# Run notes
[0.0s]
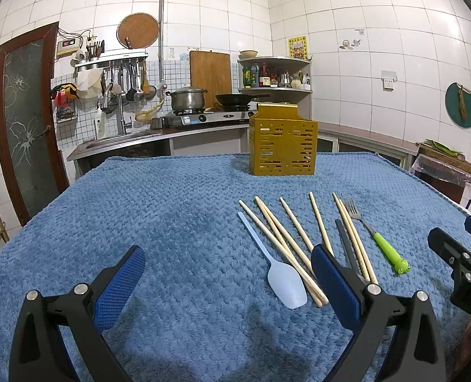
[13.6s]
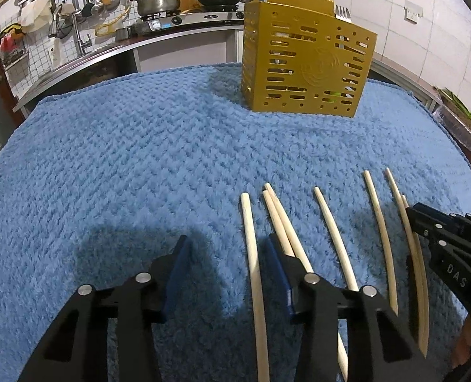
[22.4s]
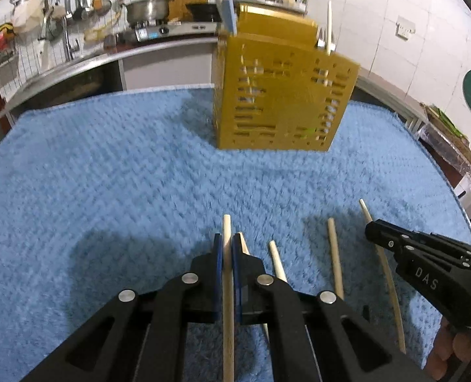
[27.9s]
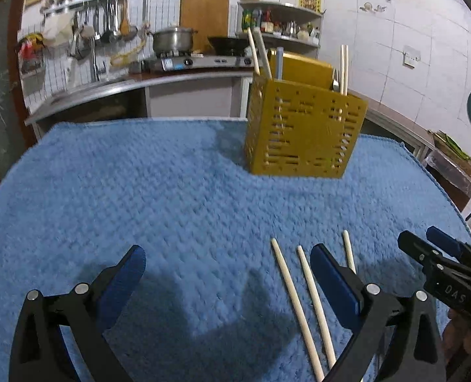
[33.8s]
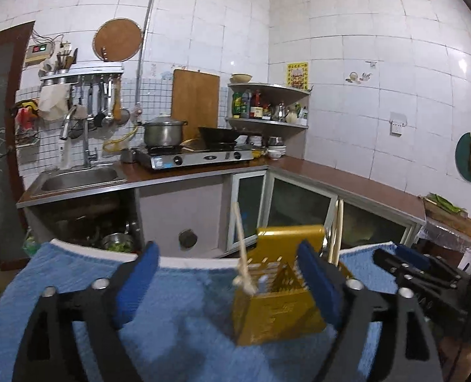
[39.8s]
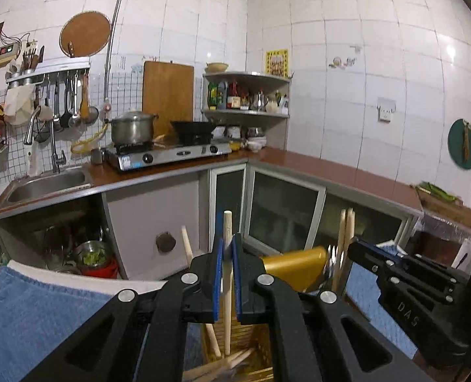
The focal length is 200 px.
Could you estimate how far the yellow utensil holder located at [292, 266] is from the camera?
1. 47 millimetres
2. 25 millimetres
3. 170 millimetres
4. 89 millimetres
3.

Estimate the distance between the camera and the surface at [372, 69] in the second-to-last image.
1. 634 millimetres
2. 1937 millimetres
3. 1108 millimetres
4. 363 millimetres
3.

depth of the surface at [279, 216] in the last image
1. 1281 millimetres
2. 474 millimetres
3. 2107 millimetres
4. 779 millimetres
1.

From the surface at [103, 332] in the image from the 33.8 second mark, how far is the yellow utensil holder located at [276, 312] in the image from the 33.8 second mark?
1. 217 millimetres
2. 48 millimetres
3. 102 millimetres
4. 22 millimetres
1.

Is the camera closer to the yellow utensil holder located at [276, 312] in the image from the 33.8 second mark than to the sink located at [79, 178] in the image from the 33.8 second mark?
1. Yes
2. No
1.

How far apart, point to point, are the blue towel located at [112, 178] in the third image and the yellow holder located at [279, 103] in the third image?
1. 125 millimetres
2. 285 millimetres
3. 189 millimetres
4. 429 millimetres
3.

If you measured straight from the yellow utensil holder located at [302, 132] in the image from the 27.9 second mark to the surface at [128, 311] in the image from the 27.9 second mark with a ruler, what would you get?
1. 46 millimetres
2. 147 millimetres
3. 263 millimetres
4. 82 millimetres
3.

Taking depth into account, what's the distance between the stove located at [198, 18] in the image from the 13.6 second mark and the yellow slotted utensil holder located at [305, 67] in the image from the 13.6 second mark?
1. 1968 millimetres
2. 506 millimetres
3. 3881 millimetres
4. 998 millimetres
4.

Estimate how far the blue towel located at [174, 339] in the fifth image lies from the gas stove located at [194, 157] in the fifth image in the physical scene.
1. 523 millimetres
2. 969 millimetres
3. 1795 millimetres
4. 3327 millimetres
2.

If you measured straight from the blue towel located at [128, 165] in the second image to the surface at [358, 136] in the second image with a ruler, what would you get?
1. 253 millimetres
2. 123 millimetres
1.

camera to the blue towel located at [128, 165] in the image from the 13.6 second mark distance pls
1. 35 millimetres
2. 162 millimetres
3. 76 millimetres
2.

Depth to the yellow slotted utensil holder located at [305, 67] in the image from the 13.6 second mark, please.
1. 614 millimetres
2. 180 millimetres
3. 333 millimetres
2.

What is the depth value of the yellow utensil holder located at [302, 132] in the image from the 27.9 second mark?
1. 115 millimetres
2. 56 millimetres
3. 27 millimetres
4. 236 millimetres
4.

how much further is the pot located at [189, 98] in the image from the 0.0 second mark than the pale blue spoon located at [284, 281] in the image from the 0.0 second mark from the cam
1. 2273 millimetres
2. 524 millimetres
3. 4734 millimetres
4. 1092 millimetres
4.

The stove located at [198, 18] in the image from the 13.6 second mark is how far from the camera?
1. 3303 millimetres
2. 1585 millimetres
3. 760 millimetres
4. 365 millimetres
3.

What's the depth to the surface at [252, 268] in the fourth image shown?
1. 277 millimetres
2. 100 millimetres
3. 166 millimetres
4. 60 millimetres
3.

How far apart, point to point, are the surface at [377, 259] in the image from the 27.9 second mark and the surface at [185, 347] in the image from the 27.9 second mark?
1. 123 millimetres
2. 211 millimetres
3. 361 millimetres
2.

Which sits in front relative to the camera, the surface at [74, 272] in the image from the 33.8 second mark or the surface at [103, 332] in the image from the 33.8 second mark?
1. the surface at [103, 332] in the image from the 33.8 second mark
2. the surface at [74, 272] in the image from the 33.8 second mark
1.

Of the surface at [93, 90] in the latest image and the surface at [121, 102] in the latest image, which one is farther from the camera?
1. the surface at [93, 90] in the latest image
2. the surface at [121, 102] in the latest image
2.

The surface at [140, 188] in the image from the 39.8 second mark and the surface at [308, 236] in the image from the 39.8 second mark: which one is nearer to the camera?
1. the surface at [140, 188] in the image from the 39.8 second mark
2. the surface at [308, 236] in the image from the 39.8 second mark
1.

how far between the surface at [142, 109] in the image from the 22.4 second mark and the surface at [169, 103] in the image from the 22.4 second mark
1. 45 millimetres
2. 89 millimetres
1.

